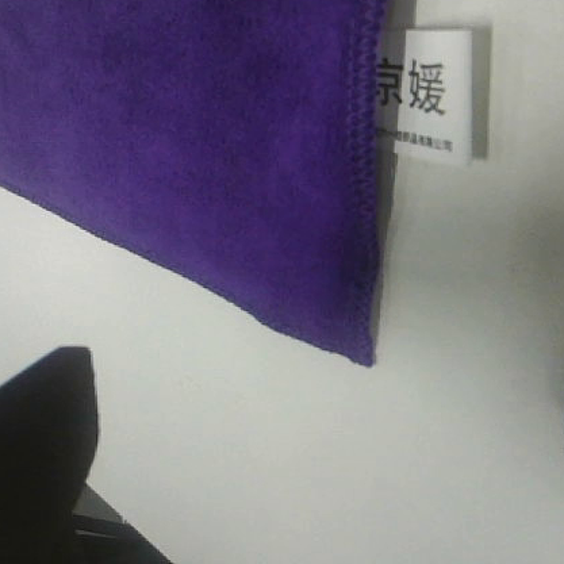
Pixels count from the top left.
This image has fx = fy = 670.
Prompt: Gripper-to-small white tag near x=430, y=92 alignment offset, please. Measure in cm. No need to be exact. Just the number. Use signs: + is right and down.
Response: [2, -5]

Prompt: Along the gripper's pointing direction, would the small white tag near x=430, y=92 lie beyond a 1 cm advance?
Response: yes

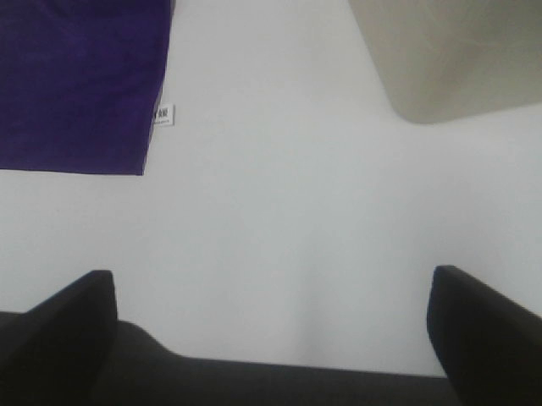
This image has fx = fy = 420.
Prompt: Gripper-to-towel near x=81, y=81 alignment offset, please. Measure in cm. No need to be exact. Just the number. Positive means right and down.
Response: [-18, -2]

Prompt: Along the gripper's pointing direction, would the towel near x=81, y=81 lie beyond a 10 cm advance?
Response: yes

